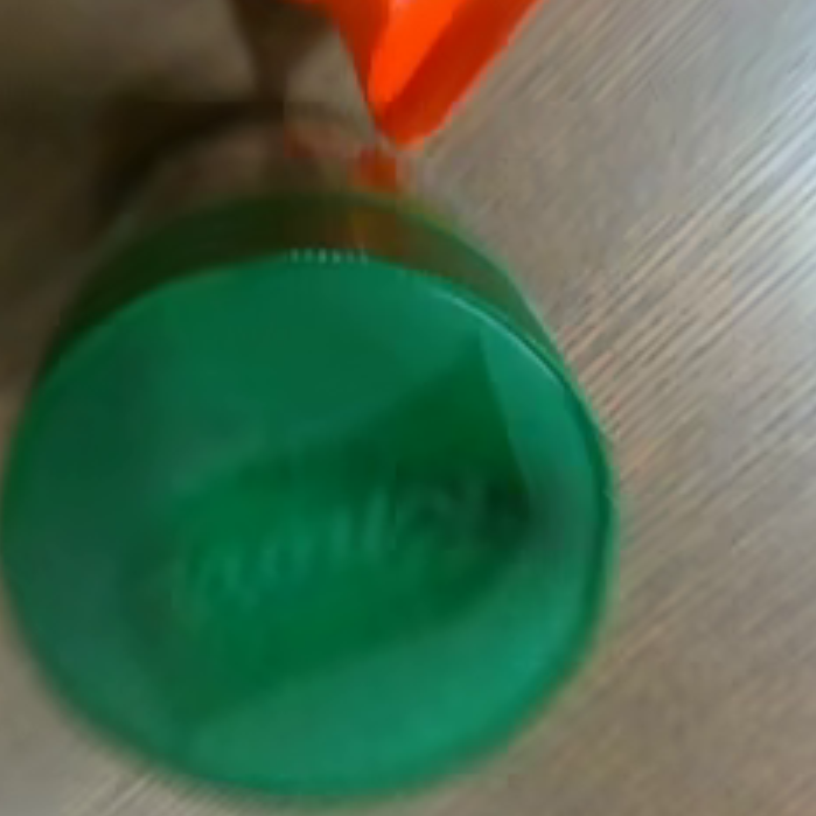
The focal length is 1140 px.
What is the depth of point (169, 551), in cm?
11.8
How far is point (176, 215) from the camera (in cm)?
13.2
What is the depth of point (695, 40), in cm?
18.5
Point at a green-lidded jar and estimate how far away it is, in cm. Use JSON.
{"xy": [302, 516], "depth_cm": 11.7}
